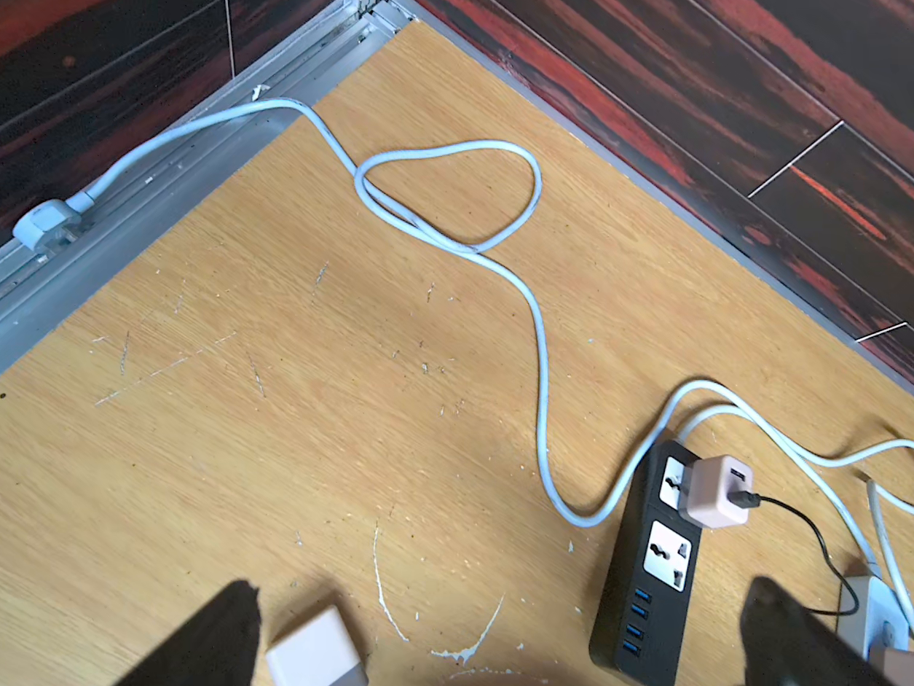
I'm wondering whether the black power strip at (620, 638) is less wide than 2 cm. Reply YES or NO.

NO.

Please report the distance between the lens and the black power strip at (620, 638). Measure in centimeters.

31.8 cm.

